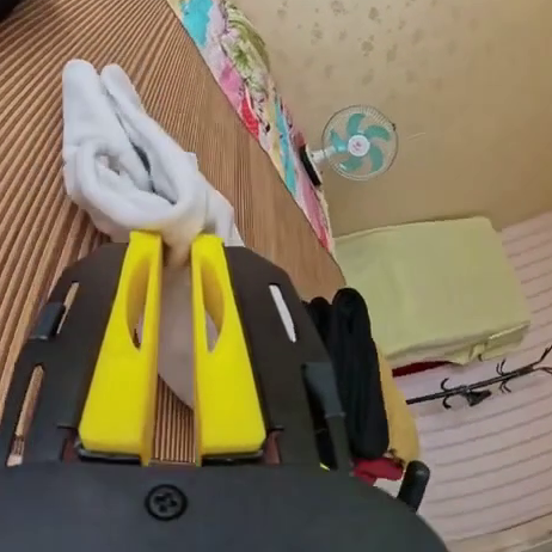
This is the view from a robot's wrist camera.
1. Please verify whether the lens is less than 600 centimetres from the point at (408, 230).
yes
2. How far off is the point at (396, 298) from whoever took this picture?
roughly 254 centimetres
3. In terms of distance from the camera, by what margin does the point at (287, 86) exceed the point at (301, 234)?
roughly 49 centimetres
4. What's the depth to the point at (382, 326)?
roughly 248 centimetres
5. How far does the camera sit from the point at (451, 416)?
roughly 251 centimetres
